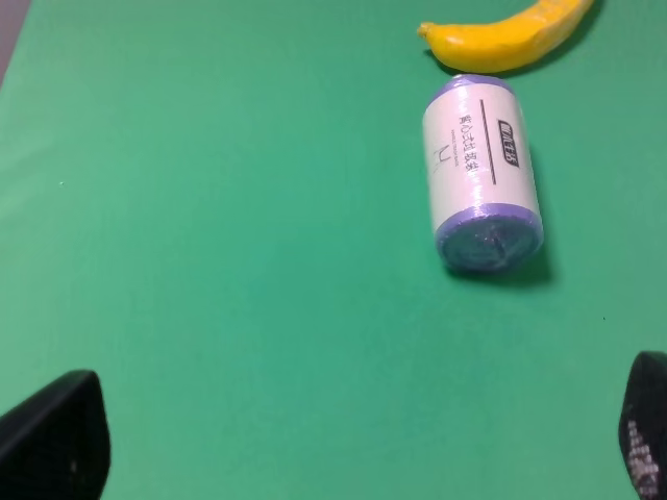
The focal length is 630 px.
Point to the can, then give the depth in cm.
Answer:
[482, 177], 36.7 cm

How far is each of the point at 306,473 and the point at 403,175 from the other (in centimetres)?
21.3

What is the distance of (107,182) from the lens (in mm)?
456

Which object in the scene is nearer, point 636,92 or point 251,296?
point 251,296

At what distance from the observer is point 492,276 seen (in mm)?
405

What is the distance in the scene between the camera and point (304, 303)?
399mm

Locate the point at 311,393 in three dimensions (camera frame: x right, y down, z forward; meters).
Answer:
(-0.013, 0.085, 0.368)

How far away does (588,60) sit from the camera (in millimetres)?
504

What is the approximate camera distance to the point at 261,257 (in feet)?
1.372

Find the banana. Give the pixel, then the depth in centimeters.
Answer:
(510, 29), 47.9 centimeters

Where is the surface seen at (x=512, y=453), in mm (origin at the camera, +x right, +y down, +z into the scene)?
(97, 112, 347)

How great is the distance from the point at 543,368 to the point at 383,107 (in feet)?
0.745

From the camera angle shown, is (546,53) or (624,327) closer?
(624,327)

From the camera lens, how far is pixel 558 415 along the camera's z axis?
35.7 centimetres

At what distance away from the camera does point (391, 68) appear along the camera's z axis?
0.508 m

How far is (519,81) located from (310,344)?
0.884 ft

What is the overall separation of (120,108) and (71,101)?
0.134ft

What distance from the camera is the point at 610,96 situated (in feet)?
1.586

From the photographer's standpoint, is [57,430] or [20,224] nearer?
[57,430]
